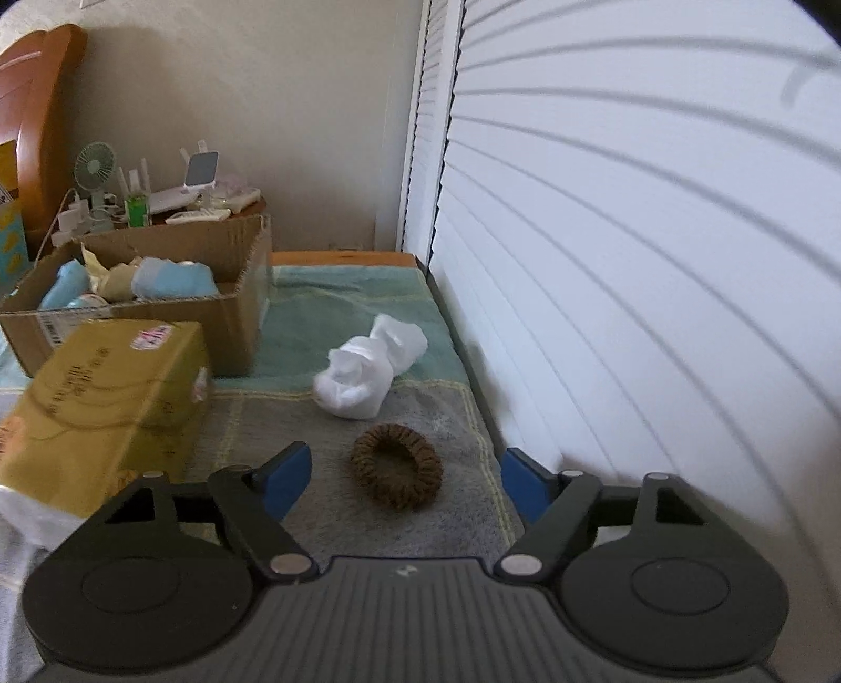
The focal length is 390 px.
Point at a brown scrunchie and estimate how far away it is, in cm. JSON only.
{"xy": [395, 463], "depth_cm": 18.7}
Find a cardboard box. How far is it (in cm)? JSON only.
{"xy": [235, 247], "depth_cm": 31.9}
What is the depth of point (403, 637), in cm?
4.1
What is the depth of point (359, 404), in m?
0.208
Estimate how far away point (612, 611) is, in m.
0.043
